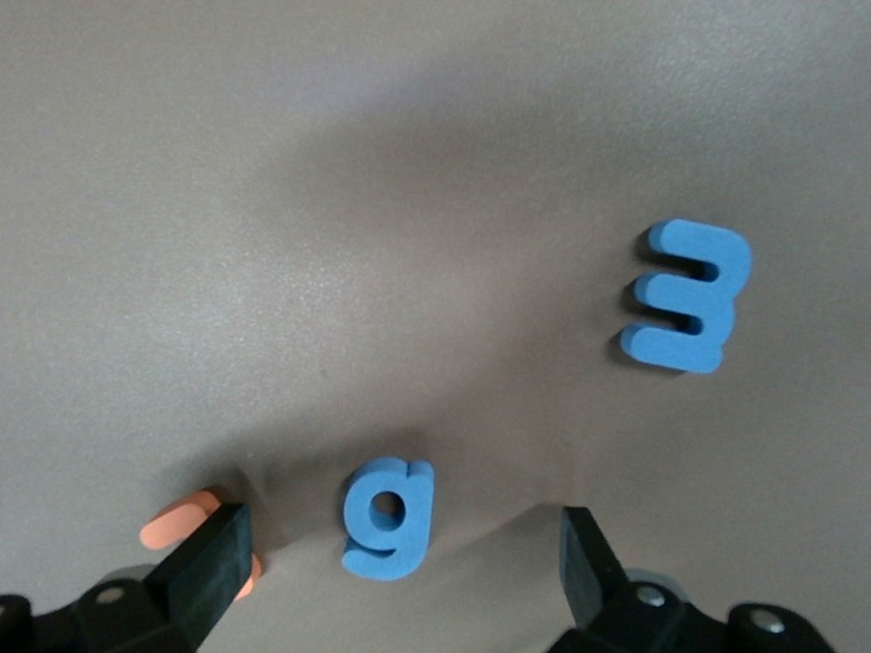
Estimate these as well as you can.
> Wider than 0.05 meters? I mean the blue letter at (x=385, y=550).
Nope.
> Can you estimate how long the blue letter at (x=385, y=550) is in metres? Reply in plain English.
close to 0.034 meters
